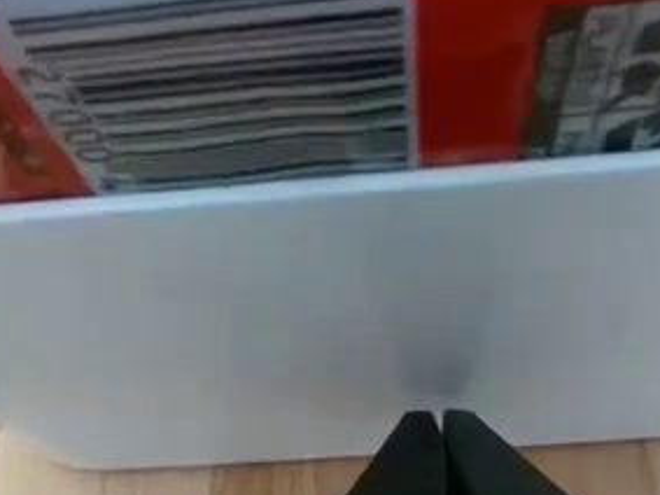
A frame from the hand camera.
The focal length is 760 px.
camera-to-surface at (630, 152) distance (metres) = 0.067
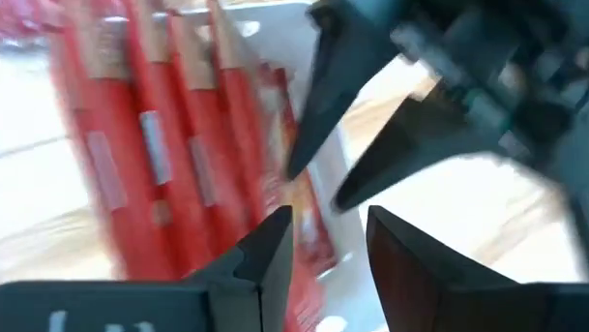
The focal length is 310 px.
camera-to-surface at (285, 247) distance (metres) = 0.084
